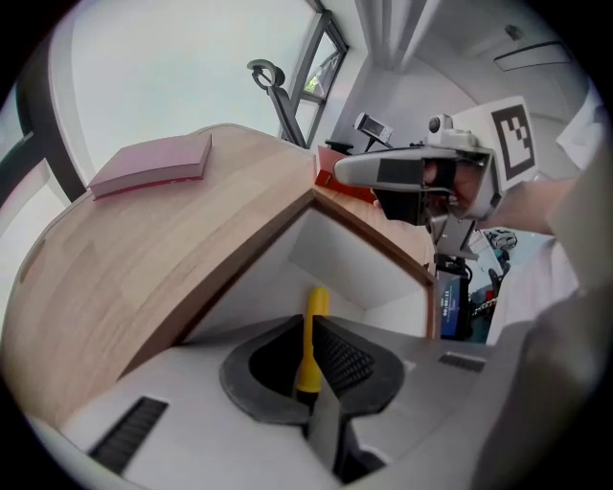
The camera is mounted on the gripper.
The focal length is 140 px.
[INFO] pixel (326, 191) depth estimate: 28.7 centimetres
[INFO] pixel (370, 155) z distance from camera: 10.1 centimetres
[INFO] pixel (434, 213) camera distance: 11.6 centimetres
[INFO] the container @ (338, 256) camera range: 12.0 centimetres
[INFO] pixel (354, 134) or pixel (222, 249) farther away: Pixel (354, 134)
[INFO] pixel (182, 181) camera range: 18.9 centimetres
